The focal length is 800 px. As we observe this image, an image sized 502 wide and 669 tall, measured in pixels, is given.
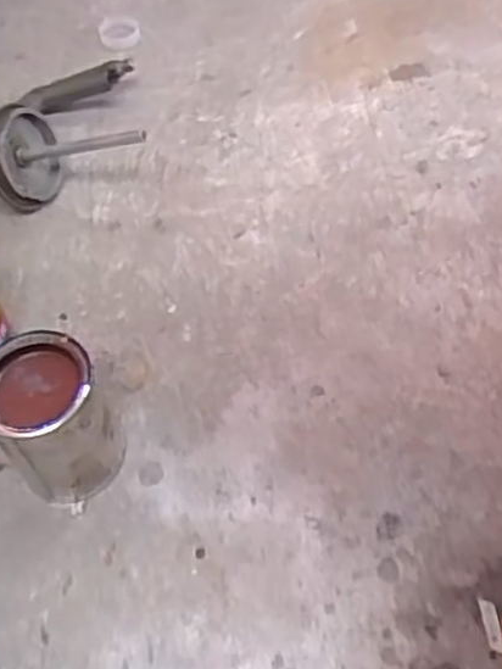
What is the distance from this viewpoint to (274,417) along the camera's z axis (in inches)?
22.66

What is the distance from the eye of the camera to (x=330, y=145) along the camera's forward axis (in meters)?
0.721

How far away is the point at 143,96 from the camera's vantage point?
0.755 m

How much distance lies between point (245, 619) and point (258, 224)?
0.312m

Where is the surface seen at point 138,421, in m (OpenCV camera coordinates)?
(-0.081, 0.062, 0.581)

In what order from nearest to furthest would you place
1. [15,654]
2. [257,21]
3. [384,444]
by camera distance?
1. [15,654]
2. [384,444]
3. [257,21]

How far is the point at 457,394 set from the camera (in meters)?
0.583

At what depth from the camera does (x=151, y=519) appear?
21.16 inches

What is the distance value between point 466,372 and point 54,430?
0.300 meters

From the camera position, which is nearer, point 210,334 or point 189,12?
point 210,334

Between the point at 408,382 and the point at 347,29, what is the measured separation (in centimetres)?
40.3

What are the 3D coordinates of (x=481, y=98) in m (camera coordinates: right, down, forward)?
(0.218, -0.223, 0.750)

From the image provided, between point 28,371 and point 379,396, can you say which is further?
point 379,396

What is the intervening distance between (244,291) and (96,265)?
0.404ft

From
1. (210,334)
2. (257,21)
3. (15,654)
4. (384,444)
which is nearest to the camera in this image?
(15,654)

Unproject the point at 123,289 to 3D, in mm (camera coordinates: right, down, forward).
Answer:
(-101, -36, 638)

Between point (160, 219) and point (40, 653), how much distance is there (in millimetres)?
344

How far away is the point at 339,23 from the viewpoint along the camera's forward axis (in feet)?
2.649

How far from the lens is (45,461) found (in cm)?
49.2

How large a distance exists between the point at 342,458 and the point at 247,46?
0.439 metres

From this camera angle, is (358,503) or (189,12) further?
(189,12)

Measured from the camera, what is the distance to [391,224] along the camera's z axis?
67.0 centimetres

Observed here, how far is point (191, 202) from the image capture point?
682 mm
